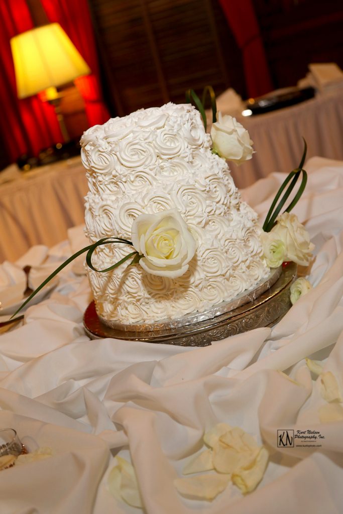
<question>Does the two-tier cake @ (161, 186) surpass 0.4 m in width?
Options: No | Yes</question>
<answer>No</answer>
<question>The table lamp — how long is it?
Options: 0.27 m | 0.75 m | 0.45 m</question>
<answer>0.45 m</answer>
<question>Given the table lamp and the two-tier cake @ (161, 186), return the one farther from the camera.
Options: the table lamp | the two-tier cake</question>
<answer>the table lamp</answer>
